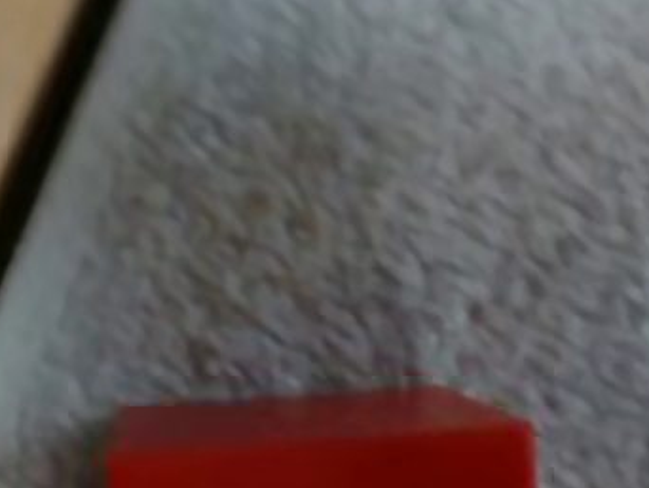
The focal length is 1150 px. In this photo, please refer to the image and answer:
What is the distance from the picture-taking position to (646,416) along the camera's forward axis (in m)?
0.14

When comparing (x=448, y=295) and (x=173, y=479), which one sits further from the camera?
(x=448, y=295)

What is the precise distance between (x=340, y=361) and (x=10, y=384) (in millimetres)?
38

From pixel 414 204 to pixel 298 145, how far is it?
0.051 ft

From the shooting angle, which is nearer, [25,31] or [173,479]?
[173,479]

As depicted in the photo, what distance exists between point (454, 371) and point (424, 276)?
0.039 ft

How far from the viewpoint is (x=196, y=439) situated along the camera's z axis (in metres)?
0.10

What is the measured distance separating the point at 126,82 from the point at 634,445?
75mm

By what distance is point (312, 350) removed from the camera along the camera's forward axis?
5.35 inches

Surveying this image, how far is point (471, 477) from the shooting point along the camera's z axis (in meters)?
0.10

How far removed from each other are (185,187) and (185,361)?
0.02 meters

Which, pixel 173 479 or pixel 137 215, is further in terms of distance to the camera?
pixel 137 215

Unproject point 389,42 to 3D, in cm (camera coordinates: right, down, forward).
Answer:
(0.8, -2.4, 14.0)

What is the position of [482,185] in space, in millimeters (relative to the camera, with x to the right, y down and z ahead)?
(19, -7, 140)

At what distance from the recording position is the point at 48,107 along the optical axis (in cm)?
13.5

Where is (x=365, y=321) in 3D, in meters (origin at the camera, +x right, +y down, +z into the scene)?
(0.005, 0.009, 0.137)

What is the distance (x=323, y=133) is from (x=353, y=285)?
0.02m

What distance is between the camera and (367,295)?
13.7cm

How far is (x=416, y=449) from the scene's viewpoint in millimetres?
98

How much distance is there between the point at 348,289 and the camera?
13.7 centimetres

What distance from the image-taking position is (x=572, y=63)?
0.14m
